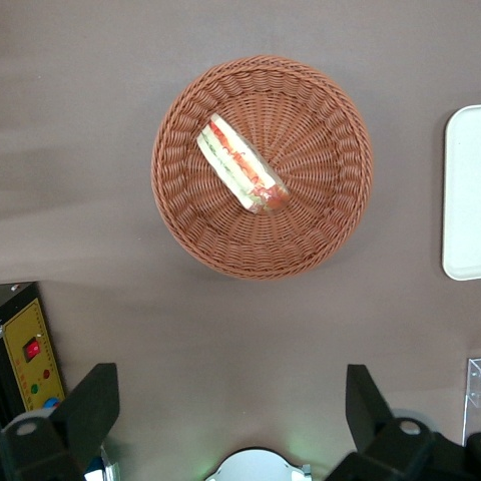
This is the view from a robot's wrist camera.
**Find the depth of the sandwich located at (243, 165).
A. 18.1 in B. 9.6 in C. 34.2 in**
A

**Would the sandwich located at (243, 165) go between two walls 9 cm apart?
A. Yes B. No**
A

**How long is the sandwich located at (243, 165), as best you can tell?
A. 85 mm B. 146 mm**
B

